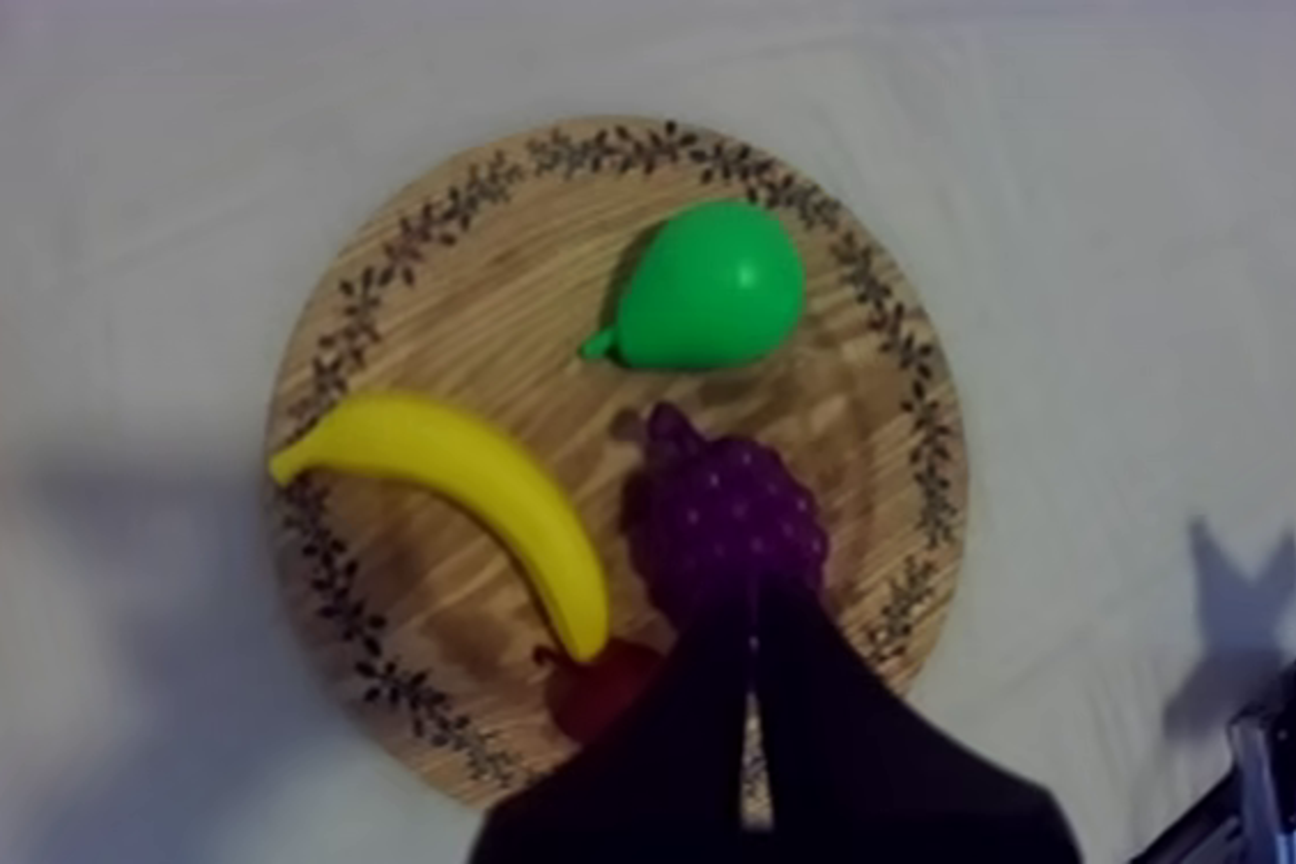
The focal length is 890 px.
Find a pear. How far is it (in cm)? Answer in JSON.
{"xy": [708, 288], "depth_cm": 36.6}
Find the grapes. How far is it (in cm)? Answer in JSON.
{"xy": [724, 518], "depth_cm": 35.9}
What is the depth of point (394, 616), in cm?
34.9
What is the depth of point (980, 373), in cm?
47.5
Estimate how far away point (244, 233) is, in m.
0.356
